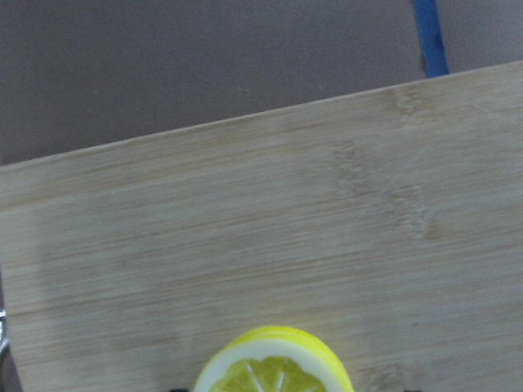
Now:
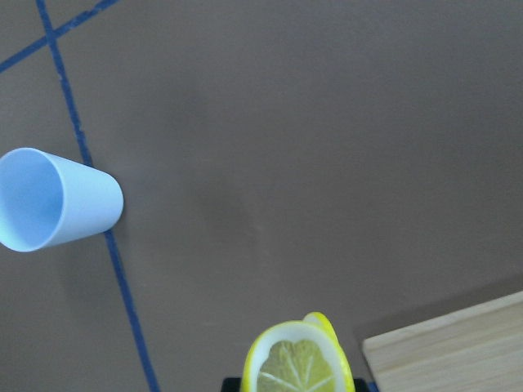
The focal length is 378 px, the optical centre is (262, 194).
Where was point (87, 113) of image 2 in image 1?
out of view
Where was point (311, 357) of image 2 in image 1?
moved
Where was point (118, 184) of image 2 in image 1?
out of view
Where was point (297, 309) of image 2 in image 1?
out of view
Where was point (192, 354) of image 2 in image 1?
out of view
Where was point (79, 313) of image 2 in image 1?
out of view
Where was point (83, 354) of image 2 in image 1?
out of view
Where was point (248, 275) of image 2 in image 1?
out of view
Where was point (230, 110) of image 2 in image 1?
out of view
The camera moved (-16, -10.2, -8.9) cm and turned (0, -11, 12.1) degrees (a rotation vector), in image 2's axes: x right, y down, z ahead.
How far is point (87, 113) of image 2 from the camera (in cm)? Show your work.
Match in image 1: out of view, so can't triangulate
Depth by eye ≈ 36.7 cm
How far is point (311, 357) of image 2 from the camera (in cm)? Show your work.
Match in image 1: it moved, so can't triangulate
Depth by eye ≈ 13.9 cm
